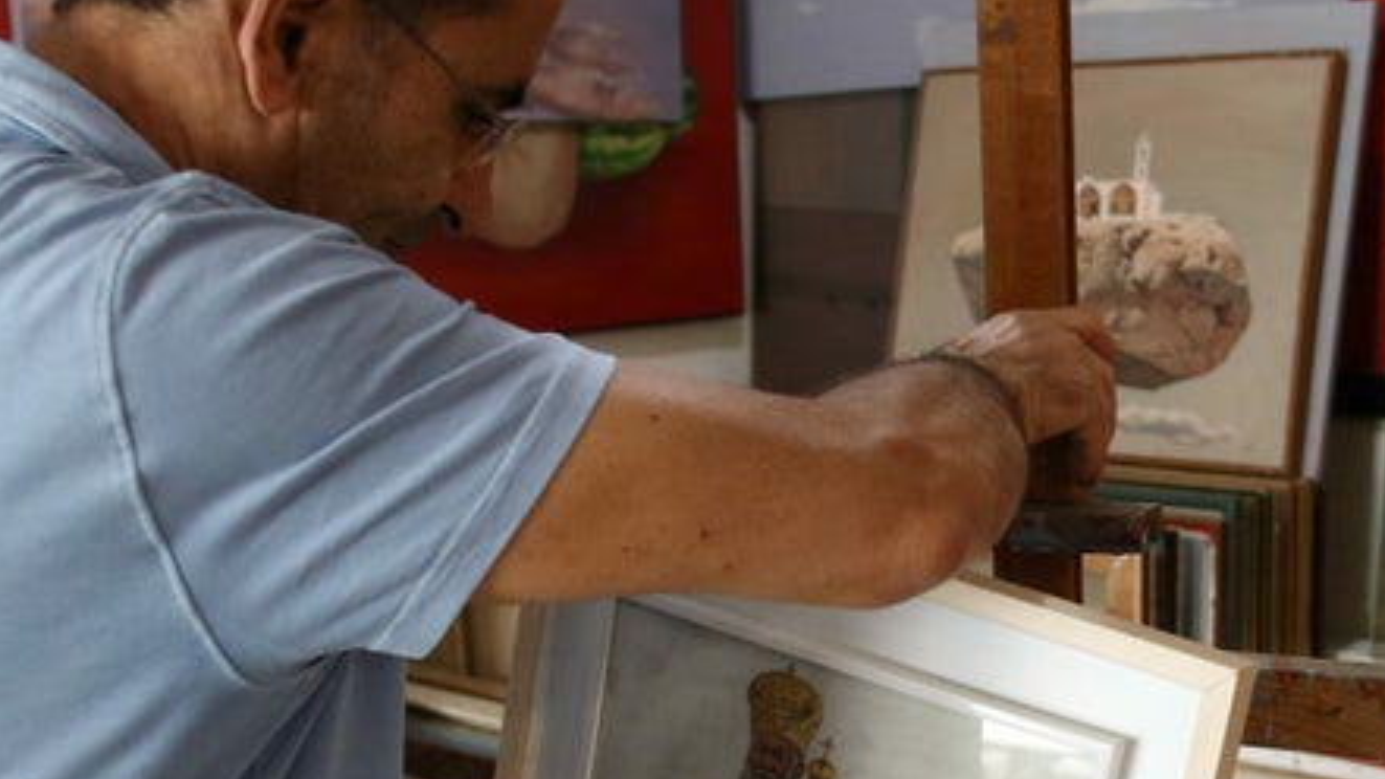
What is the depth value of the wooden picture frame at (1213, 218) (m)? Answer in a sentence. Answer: From where the picture was taken, the wooden picture frame at (1213, 218) is about 2.84m away.
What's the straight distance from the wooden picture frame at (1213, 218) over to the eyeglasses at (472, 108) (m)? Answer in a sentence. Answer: A string stretched from the wooden picture frame at (1213, 218) to the eyeglasses at (472, 108) would measure 1.51m.
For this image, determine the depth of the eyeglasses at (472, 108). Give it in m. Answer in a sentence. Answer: In camera coordinates, the eyeglasses at (472, 108) has a depth of 1.44m.
